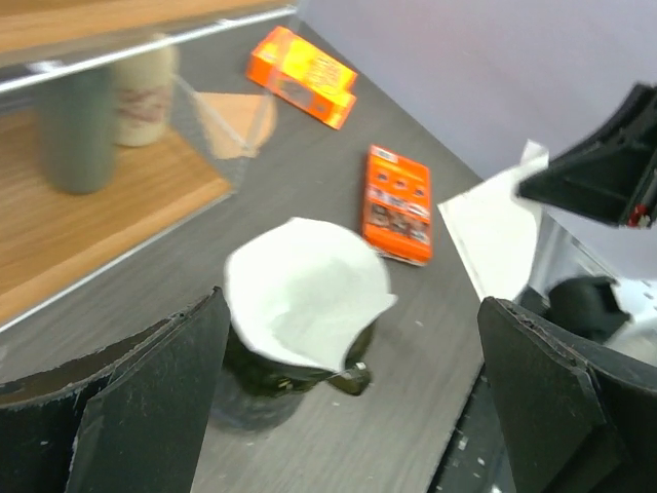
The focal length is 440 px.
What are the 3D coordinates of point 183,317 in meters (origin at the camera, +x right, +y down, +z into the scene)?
(-0.037, 0.018, 0.117)

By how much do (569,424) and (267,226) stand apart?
48.1cm

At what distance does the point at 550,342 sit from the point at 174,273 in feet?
1.398

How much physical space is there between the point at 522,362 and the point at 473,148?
759 millimetres

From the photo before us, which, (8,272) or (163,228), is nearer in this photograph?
(8,272)

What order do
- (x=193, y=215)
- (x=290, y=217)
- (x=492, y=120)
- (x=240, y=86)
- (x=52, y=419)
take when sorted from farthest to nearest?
(x=492, y=120) → (x=240, y=86) → (x=290, y=217) → (x=193, y=215) → (x=52, y=419)

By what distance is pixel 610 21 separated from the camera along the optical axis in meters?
0.582

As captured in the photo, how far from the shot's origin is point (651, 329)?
48.5 centimetres

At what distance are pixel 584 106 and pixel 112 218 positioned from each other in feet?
2.207

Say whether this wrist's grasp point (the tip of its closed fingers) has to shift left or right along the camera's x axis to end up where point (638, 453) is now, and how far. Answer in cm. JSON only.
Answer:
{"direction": "right", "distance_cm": 3.6}

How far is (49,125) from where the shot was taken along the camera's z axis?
388 millimetres

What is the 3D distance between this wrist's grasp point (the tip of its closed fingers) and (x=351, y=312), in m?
0.147

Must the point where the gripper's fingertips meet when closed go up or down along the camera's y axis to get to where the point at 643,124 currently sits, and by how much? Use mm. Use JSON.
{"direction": "up", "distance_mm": 104}

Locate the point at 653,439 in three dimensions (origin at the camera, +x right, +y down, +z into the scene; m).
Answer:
(0.044, 0.026, 0.057)

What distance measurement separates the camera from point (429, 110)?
2.633ft

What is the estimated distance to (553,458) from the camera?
3.42 inches

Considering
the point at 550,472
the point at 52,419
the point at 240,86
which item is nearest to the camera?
the point at 52,419

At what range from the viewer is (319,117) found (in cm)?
67.7

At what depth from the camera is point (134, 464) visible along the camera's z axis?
8.7 cm

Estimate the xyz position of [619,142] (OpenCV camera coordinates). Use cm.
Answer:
(21.3, -7.6, 30.7)

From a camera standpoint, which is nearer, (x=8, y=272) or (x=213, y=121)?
(x=8, y=272)

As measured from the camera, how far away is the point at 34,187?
44.3 cm

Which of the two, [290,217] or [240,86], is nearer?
[290,217]

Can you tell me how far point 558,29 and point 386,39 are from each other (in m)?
0.285

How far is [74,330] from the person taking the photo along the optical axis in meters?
0.403

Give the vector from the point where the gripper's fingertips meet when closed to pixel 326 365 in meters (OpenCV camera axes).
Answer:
(-0.010, 0.052, 0.116)

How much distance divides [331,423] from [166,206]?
28.4 centimetres
